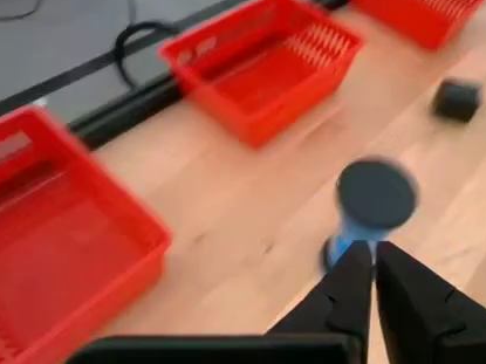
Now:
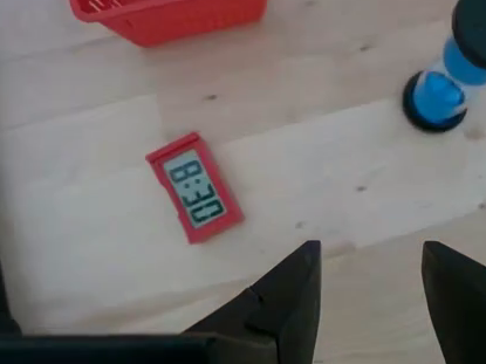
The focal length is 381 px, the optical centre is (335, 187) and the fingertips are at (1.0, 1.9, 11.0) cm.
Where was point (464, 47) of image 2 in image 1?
[353, 214]
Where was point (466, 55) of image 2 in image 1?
[357, 219]
